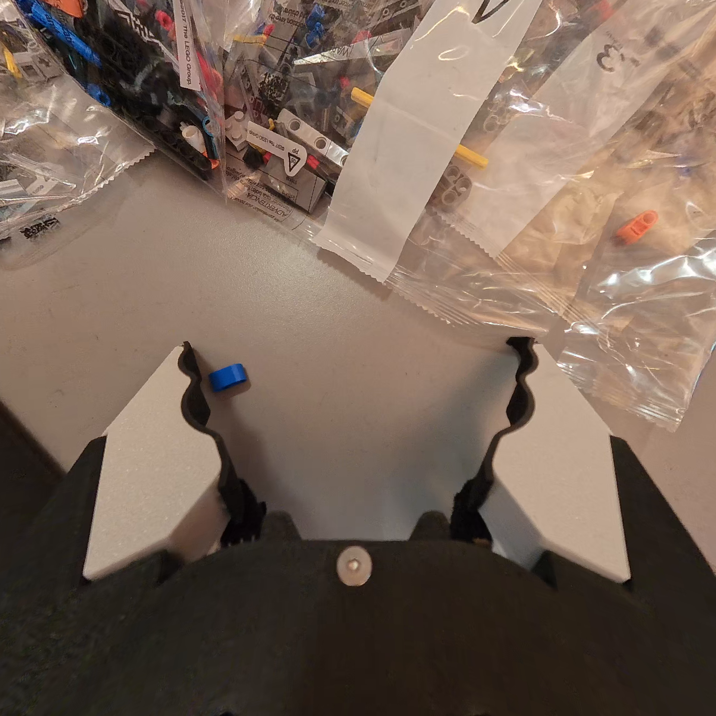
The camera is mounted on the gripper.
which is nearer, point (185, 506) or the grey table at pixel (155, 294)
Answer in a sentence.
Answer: That's point (185, 506).
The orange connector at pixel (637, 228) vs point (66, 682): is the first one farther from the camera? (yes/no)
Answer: yes
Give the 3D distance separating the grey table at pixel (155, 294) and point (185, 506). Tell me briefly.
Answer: Just about 0.123 m.
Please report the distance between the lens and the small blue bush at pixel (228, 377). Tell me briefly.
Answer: Looks like 0.133 m.
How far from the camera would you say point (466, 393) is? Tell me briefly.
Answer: 0.137 m.
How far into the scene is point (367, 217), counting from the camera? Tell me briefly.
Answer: About 0.133 m from the camera.
